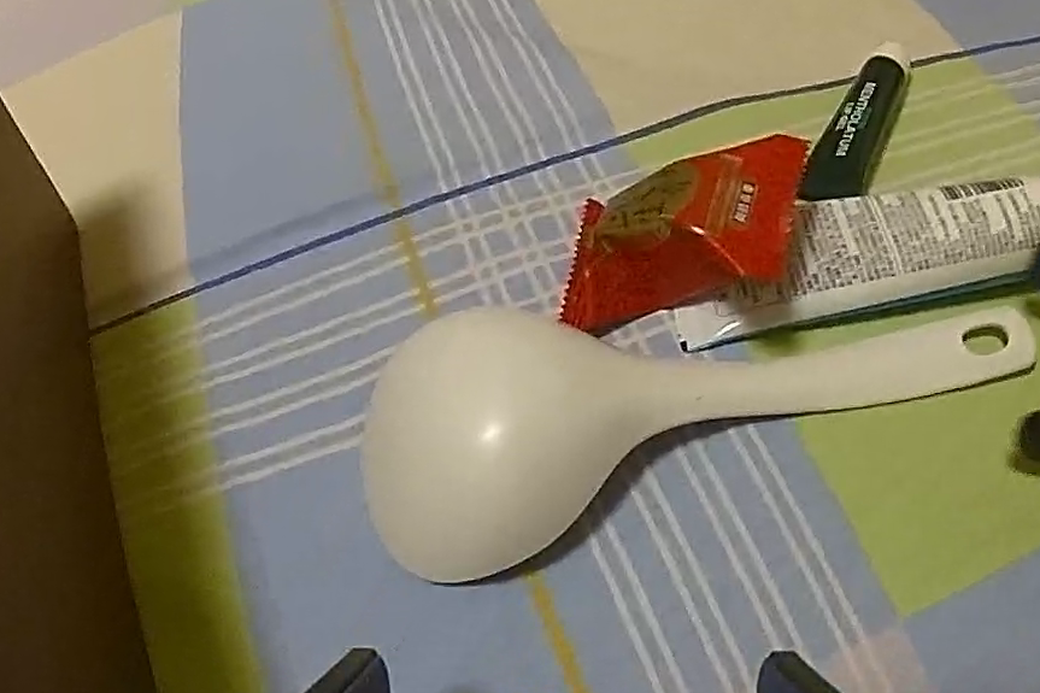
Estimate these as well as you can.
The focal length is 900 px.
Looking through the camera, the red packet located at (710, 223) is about 0.213 m away.
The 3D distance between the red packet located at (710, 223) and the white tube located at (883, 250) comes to 0.058 m.
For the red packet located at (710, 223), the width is 0.036 m.
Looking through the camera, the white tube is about 0.237 m away.
